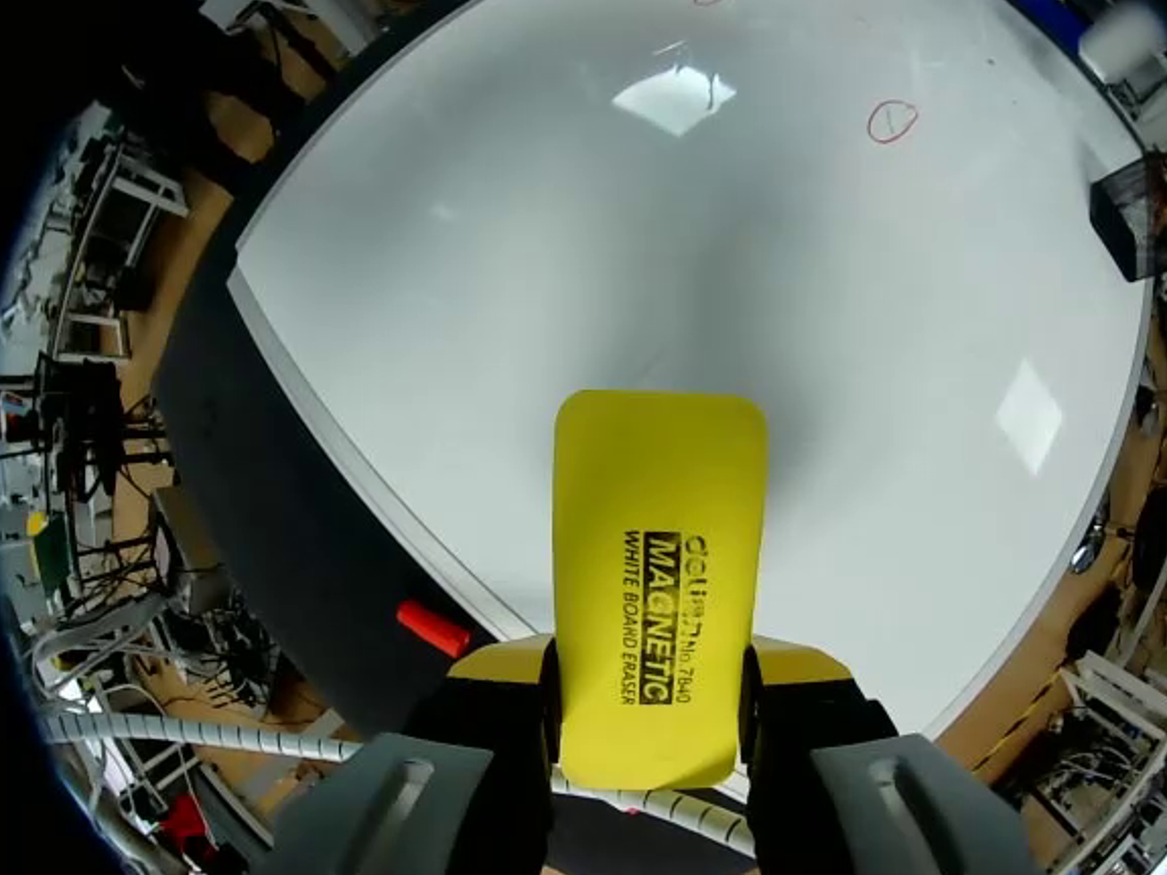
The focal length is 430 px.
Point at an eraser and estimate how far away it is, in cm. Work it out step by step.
Pixel: (660, 510)
Opposite edges: (553, 590), (756, 590)
Apparent size = 756 − 553 = 203 px
Physical size ≈ 4.3 cm
Depth = focal length × physical size ÷ apparent size = 430 × 4.3 ÷ 203 = 9.1 cm
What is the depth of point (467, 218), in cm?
17.3
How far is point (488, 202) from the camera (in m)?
0.172
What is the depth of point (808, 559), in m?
0.175
